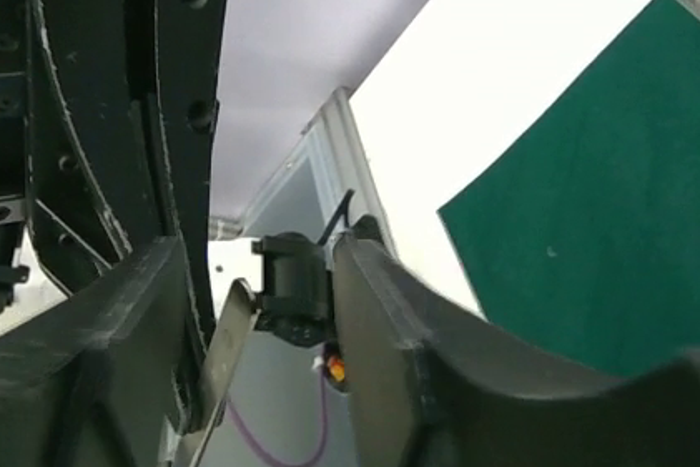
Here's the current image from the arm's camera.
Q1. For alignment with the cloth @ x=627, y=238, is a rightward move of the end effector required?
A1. yep

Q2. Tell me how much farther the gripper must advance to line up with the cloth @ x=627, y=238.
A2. 0.150 m

